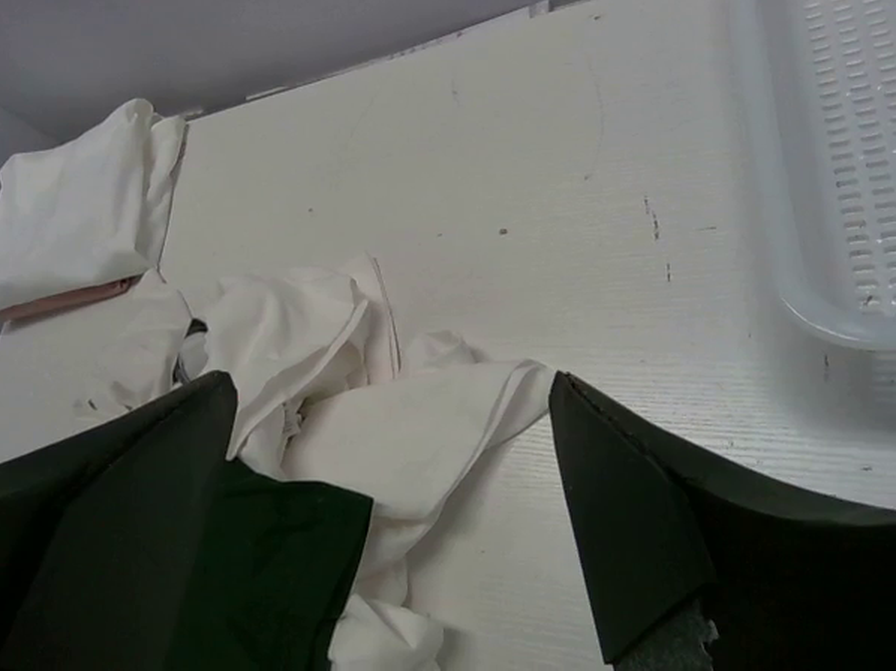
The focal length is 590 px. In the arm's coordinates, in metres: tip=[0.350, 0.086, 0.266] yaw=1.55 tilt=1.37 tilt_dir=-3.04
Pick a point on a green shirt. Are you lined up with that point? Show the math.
Green shirt: at (267, 551)
Where the gripper would land if lowered straight down: (608, 510)
Offset right in the picture: about -0.181 m
Offset up in the picture: about -0.025 m
Picture right, in the arm's axes = (cos(yaw), sin(yaw)) = (cos(1.55), sin(1.55)) = (0.021, 1.000)
Picture up, in the arm's axes = (-sin(yaw), cos(yaw)) = (-1.000, 0.021)
Move = offset right * picture right + offset up * picture up = -0.181 * (0.021, 1.000) + (-0.025) * (-1.000, 0.021) = (0.021, -0.182) m
New position = tip + move = (0.350, 0.086) + (0.021, -0.182) = (0.371, -0.096) m
Distance to move = sqrt(0.021^2 + (-0.182)^2) = 0.183 m
Lined up (within 0.02 m)? 0.183 >= 0.02, so no
